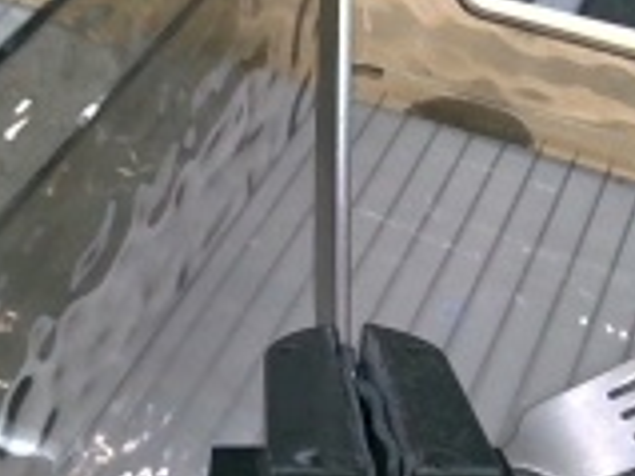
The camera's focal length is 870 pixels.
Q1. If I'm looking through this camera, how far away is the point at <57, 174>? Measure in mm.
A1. 160

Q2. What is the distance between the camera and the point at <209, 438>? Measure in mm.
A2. 203

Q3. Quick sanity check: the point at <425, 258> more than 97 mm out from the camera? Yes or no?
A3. Yes

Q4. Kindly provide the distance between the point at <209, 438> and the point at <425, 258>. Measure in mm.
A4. 78

